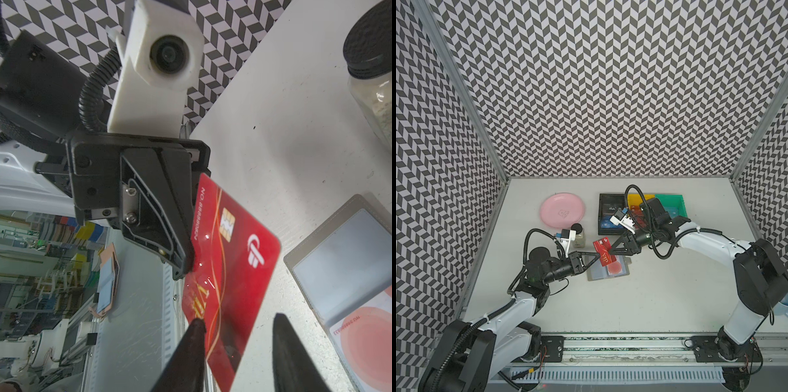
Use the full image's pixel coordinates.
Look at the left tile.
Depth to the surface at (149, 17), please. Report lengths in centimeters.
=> 11.2 centimetres
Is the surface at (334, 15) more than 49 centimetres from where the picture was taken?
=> no
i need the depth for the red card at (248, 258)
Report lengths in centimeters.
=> 7.8 centimetres
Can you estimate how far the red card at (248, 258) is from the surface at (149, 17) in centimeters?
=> 11.4 centimetres
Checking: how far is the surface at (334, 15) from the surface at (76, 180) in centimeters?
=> 40.5 centimetres
